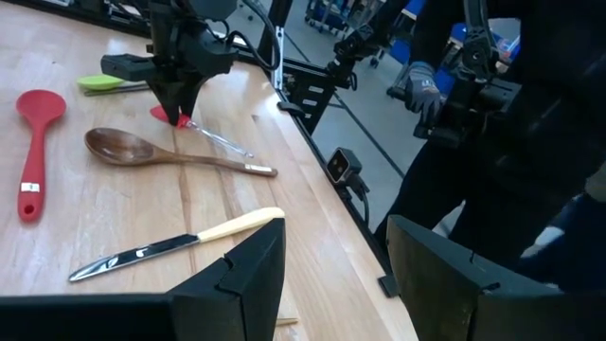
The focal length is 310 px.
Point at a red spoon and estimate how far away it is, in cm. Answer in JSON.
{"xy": [41, 104], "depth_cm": 35.3}
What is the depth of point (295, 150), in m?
0.525
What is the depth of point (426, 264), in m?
0.077
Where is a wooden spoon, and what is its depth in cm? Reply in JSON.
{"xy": [118, 147], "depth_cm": 34.6}
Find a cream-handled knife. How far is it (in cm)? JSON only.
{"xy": [258, 218], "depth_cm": 35.1}
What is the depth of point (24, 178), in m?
0.278
